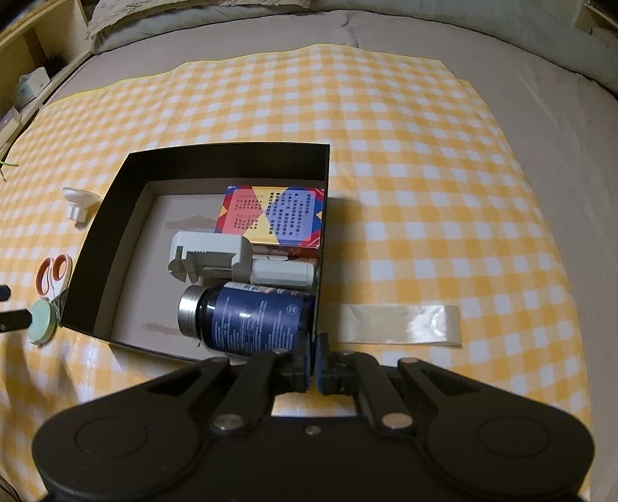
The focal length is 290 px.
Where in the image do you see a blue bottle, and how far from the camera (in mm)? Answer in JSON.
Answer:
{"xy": [251, 319], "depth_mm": 175}

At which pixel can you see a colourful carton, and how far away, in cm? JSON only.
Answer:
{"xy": [270, 214], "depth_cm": 23.4}

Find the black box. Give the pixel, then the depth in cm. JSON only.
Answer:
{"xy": [228, 158], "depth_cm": 23.6}

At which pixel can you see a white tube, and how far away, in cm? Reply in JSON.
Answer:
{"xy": [282, 272], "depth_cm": 20.8}

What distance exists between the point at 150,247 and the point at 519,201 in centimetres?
41.7

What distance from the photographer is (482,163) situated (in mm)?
305

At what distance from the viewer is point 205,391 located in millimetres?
67

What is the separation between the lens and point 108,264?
0.704 ft

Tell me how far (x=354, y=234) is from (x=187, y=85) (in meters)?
0.403

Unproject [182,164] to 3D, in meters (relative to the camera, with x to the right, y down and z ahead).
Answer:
(-0.127, -0.099, 0.241)

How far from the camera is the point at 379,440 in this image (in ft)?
0.163

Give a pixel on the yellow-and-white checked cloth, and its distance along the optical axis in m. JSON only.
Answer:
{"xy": [425, 155], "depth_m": 0.305}

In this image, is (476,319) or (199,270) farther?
(476,319)

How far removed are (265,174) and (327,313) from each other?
0.447ft

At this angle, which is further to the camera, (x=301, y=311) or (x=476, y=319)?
(x=476, y=319)

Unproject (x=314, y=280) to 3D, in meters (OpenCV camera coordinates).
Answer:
(-0.001, 0.009, 0.217)

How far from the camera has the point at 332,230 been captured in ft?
0.856

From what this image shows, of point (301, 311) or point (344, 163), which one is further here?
point (344, 163)

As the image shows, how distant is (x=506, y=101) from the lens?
38.4cm

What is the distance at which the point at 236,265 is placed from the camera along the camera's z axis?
0.194 m

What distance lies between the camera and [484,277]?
0.239 meters

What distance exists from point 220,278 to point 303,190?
0.335 feet
